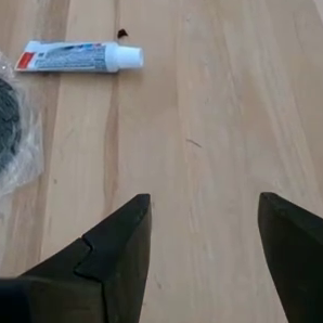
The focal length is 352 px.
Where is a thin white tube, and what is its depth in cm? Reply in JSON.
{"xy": [81, 56], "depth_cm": 27.5}
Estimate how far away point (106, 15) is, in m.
0.323
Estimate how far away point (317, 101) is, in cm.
28.1
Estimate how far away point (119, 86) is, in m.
0.283
